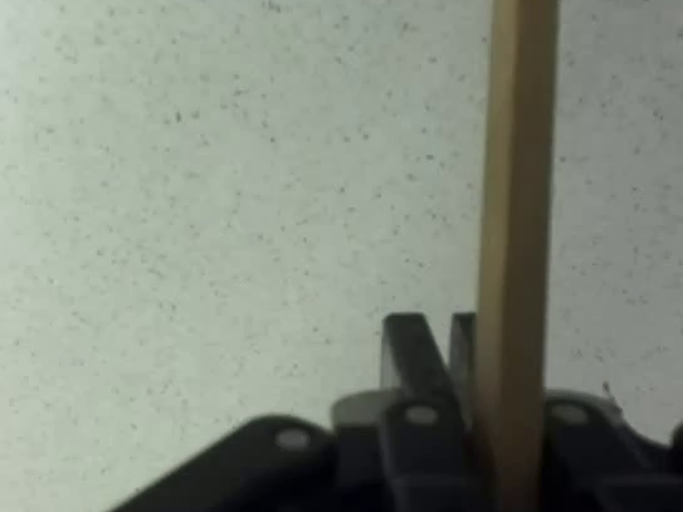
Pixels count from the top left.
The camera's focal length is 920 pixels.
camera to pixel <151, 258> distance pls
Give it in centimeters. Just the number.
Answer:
34.1
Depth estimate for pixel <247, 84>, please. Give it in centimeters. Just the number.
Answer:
29.9
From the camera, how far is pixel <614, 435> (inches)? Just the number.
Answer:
5.0
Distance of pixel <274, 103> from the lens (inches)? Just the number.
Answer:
12.0
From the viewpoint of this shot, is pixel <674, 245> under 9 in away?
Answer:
no
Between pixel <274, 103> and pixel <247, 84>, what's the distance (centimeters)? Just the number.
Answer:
1.1
